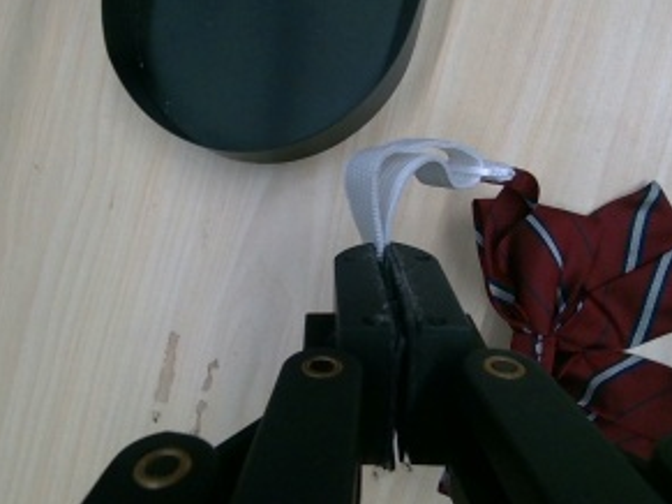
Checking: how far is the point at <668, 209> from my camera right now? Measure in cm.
It's roughly 21.8 centimeters from the lens.
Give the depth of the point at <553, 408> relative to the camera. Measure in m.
Approximately 0.062 meters.
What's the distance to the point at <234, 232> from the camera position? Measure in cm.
About 25.9 centimeters from the camera.
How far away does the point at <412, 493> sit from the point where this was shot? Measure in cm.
24.1 centimeters.
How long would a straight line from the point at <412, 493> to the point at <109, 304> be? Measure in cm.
I get 18.6 centimeters.
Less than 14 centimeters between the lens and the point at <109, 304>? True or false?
false
